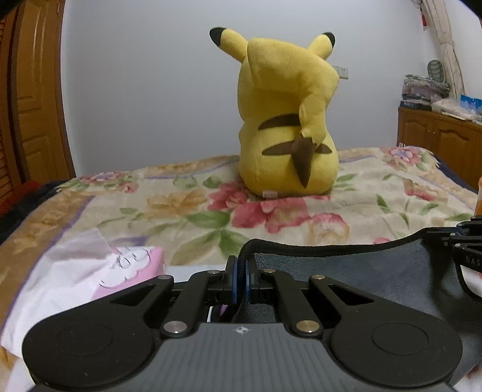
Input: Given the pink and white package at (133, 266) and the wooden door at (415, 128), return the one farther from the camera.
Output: The wooden door.
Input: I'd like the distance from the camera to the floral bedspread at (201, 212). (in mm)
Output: About 432 millimetres.
